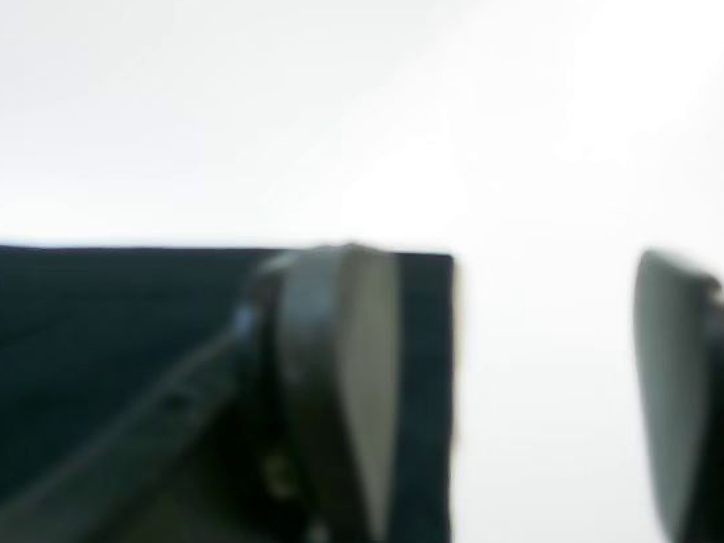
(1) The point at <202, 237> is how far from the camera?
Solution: 24.8 centimetres
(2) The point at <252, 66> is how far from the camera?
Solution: 27.9 centimetres
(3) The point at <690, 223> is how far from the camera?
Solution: 22.2 centimetres
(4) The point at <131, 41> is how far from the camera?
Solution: 29.2 centimetres
